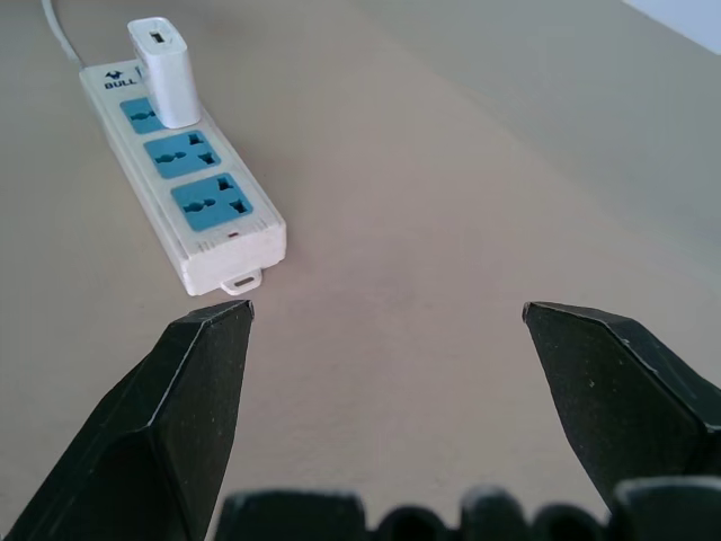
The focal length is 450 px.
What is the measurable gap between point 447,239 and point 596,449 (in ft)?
0.772

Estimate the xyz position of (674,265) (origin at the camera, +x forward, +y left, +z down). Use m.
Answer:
(0.332, -0.241, -0.004)

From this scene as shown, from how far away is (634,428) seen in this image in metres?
0.067

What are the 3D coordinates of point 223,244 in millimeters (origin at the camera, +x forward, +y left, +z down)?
(224, 66, -13)

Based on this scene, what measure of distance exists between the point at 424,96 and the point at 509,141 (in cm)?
8.5

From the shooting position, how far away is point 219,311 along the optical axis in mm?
87

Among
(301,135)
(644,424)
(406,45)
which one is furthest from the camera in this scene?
(406,45)

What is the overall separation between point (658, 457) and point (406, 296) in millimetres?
206

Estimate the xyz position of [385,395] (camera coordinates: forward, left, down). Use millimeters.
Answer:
(229, -16, 64)

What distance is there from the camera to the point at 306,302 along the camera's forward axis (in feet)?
0.836

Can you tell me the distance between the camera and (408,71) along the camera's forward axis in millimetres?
413

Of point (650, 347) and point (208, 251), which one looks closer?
point (650, 347)

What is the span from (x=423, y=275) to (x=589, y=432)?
0.672 ft

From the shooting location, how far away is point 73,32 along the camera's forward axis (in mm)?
357

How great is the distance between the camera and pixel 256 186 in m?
0.252

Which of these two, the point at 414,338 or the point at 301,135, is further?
the point at 301,135

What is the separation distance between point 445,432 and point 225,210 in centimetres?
16.1

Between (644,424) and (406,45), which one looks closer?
(644,424)

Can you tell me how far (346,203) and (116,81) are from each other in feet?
0.550

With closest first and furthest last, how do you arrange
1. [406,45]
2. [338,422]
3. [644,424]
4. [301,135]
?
[644,424] < [338,422] < [301,135] < [406,45]

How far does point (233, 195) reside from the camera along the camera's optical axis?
0.802 feet

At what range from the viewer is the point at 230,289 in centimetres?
24.8

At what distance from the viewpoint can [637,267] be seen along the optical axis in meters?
0.323
